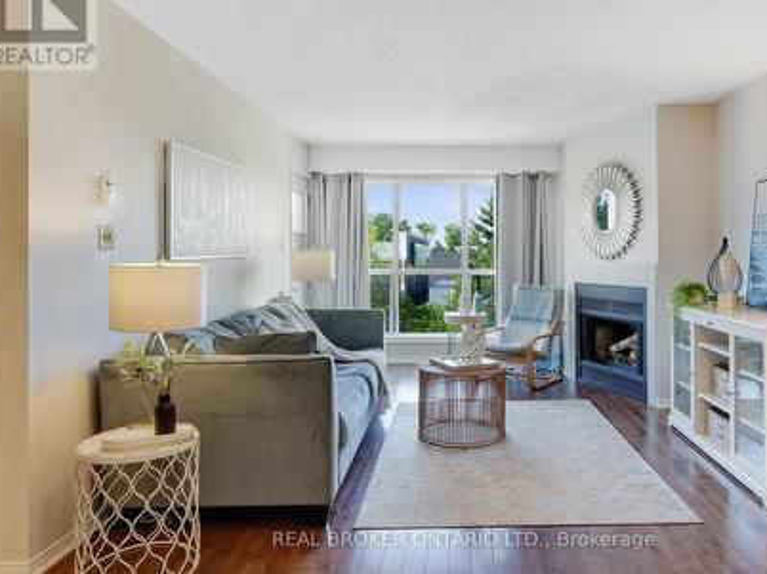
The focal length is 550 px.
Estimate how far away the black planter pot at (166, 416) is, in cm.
220.7
